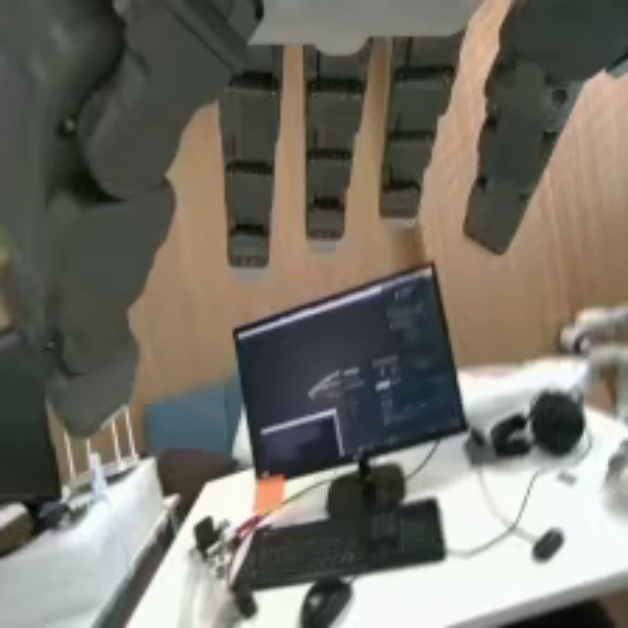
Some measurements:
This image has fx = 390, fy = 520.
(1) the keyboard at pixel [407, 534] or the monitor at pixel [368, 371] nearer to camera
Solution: The keyboard
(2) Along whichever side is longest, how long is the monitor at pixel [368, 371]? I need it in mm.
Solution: Roughly 530 millimetres
